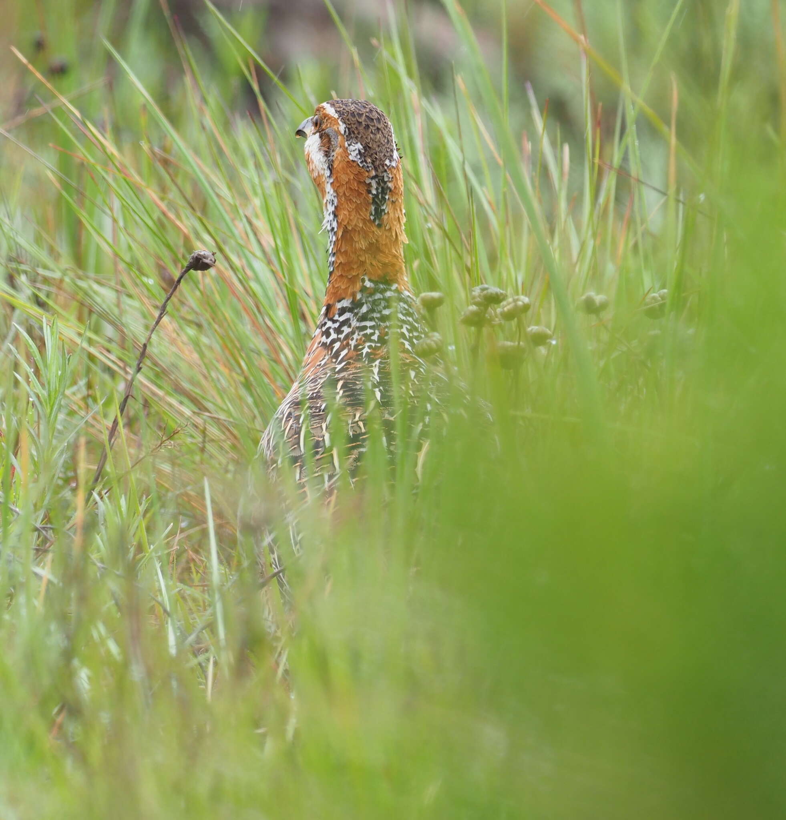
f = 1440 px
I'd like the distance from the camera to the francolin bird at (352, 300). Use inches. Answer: Approx. 19.5 inches
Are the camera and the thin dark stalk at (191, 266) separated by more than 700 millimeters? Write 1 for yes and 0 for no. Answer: 0
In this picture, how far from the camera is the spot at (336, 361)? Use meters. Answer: Approx. 0.485 meters
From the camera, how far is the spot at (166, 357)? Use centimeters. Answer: Approx. 53.1 centimeters
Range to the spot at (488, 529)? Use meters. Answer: Approx. 0.264 meters
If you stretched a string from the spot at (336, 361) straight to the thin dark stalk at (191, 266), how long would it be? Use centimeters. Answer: Approx. 7.9 centimeters
